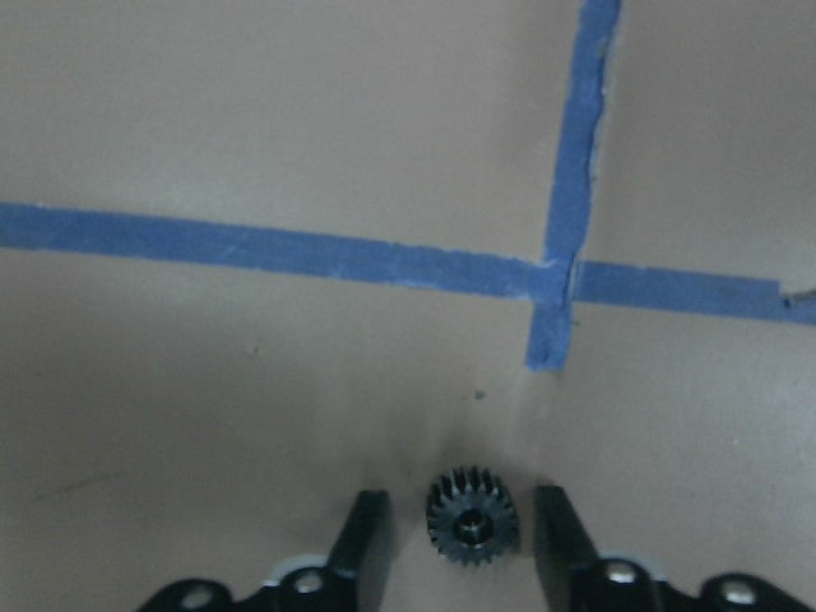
With the gripper opened to 0.4 inches, will the small black bearing gear located at (472, 515) fit between the fingers? Reply YES or NO.
NO
